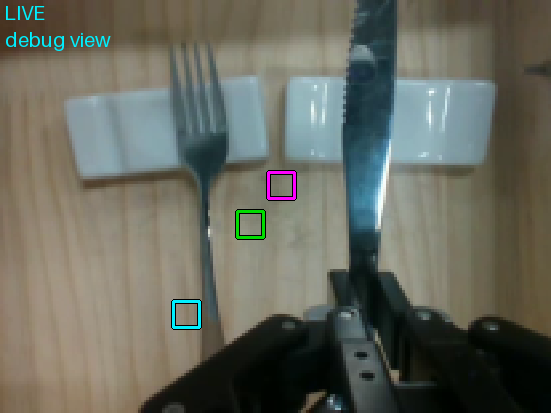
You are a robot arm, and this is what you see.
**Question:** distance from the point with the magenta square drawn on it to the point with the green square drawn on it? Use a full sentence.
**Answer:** The distance from the point with the magenta square drawn on it to the point with the green square drawn on it is 3.0 cm.

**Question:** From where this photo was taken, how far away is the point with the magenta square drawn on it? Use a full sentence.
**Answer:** The distance between the lens and the point with the magenta square drawn on it is 30.4 cm.

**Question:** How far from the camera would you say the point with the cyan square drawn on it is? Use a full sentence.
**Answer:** From the viewpoint of this photo, the point with the cyan square drawn on it is 31.4 cm away.

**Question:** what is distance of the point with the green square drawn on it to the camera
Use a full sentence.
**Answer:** The z-distance from the camera to the point with the green square drawn on it is 30.7 cm.

